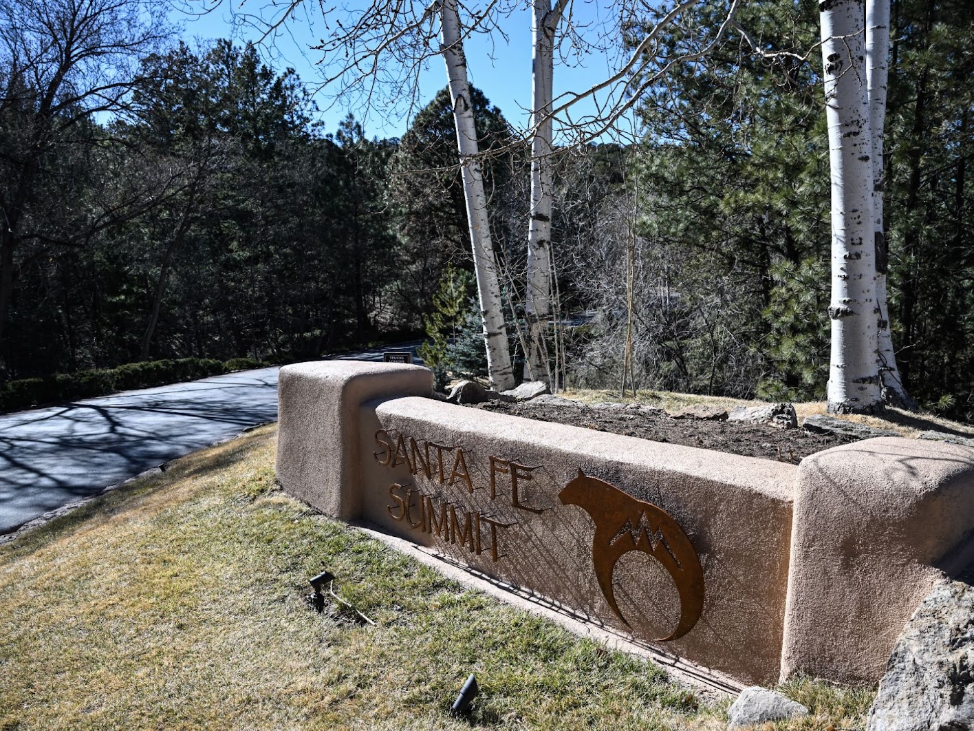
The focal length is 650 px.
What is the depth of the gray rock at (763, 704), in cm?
212.3
